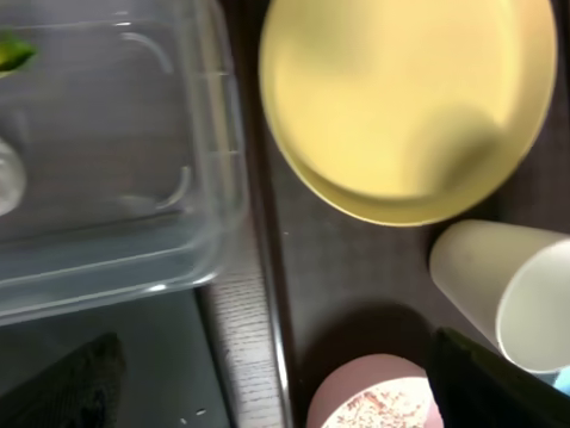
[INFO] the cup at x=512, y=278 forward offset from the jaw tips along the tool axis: 87 millimetres
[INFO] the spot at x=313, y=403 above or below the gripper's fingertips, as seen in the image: below
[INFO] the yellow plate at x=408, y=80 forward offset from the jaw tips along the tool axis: 186 millimetres
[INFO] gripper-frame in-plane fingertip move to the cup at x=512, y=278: 120 millimetres right and 41 millimetres down
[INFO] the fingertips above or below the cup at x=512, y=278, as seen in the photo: below
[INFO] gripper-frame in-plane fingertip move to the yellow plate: 86 millimetres right and 41 millimetres up
